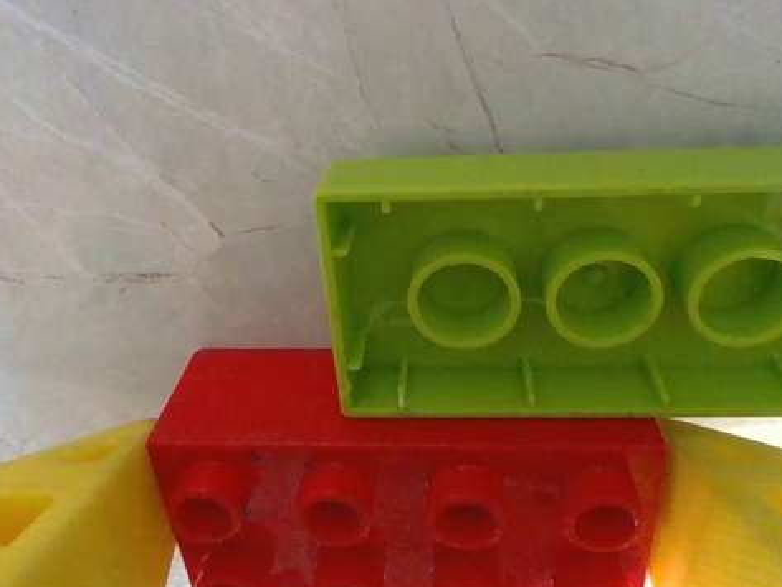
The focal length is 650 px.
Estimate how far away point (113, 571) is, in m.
0.071
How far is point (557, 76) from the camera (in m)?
0.075
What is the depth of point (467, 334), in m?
0.077
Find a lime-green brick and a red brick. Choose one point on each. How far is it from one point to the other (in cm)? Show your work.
Lime-green brick: pixel (625, 283), depth ≈ 7.6 cm
Red brick: pixel (410, 490), depth ≈ 8.0 cm
Difference in the image plane ≈ 3.6 cm
Depth difference = 8.0 - 7.6 = 0.4 cm
Distance = √(difference in the image plane² + depth difference²) = √(3.6² + 0.4²) = 3.6 cm
